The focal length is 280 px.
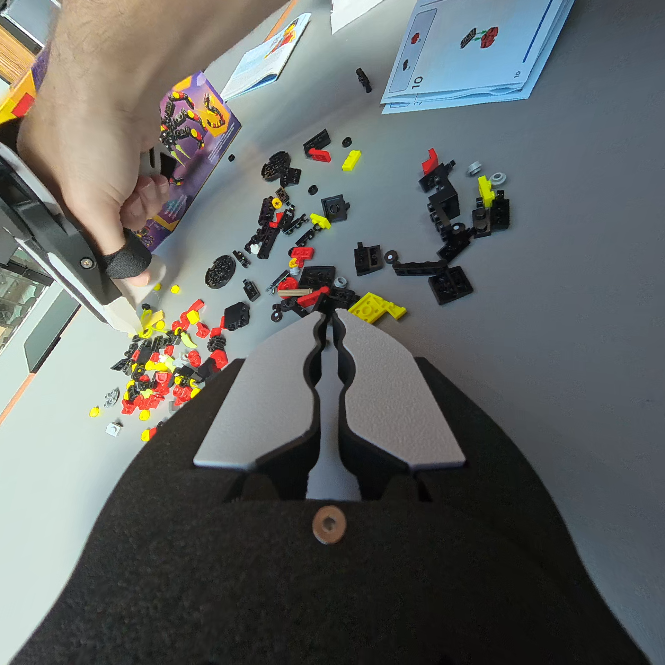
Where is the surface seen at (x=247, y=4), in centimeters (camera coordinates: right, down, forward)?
(-4.8, -18.7, 15.9)

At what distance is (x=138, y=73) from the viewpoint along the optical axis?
15.8 cm

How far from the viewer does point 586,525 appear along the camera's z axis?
0.303 ft

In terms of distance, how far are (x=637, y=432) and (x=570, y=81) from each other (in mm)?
185

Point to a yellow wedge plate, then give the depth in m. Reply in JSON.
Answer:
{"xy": [375, 309], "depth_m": 0.155}

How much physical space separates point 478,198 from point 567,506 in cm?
14.2

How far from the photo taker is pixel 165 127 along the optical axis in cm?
28.3

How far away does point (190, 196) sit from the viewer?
1.055 feet

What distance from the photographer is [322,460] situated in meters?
0.142

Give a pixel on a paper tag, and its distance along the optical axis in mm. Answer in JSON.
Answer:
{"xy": [151, 320], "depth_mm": 269}

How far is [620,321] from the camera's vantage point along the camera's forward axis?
108 mm

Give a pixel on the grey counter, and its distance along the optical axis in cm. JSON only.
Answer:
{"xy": [539, 360], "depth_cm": 11.5}

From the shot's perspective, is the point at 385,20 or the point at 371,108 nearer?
the point at 371,108

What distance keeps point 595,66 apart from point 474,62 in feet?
0.217

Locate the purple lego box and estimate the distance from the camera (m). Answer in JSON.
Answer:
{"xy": [201, 118], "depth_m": 0.303}

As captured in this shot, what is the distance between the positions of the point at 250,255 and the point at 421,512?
0.225 meters

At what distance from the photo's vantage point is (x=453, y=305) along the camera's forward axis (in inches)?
5.52

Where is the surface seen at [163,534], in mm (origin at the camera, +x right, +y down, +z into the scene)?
(-31, 37, 51)

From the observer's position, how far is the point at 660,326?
0.334 feet

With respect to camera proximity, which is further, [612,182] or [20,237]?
[20,237]

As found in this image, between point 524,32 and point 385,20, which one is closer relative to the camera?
point 524,32
